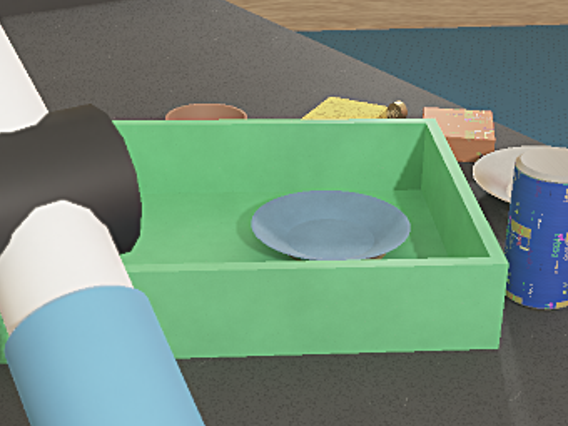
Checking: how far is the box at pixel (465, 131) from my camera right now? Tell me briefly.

The depth is 118 centimeters.

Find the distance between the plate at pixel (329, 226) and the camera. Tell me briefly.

Roughly 101 centimeters from the viewpoint.

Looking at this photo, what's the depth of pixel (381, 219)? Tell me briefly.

That's 101 centimeters.

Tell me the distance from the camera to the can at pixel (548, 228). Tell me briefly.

Roughly 86 centimeters from the viewpoint.

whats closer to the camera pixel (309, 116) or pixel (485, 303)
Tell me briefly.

That's pixel (485, 303).

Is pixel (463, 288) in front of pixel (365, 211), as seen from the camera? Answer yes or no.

yes

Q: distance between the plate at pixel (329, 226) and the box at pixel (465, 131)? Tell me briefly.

Best guess: 25 centimeters.

